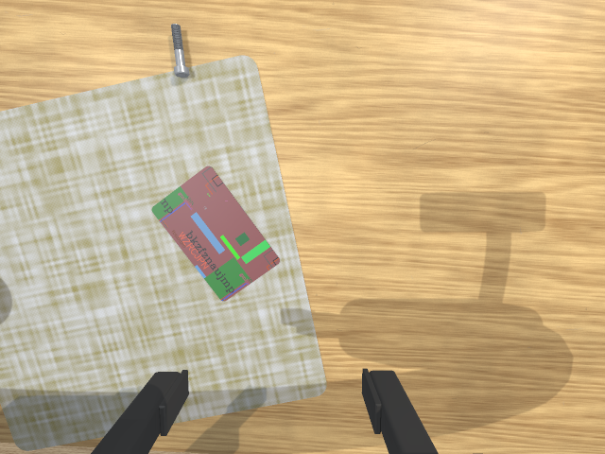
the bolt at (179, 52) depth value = 0.197m
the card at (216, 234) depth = 0.218m
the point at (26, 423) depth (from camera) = 0.239m
